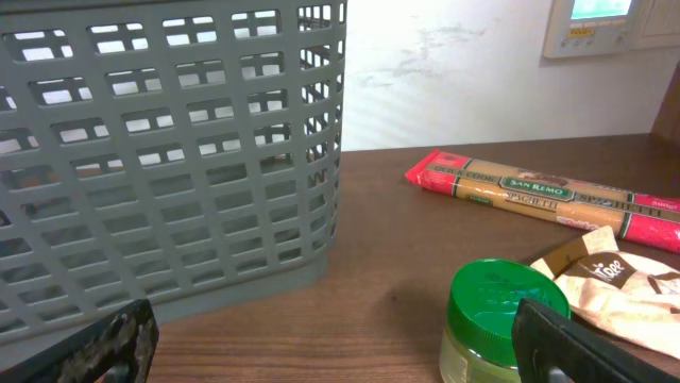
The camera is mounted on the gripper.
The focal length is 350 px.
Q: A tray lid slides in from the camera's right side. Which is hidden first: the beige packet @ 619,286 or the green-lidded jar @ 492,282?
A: the beige packet
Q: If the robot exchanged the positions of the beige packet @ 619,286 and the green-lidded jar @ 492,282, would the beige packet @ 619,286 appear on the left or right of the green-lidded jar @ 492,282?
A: left
